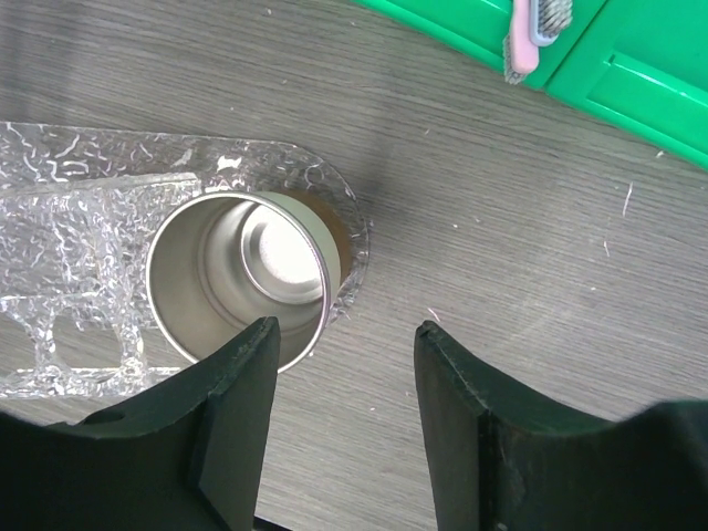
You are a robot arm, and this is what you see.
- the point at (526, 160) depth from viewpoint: 24.4 cm.
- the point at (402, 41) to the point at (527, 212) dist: 10.8 cm.
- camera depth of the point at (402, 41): 24.1 cm.
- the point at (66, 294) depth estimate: 20.6 cm.
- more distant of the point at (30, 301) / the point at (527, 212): The point at (527, 212).
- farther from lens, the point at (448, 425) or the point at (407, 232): The point at (407, 232).
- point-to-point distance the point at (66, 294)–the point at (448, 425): 18.2 cm.
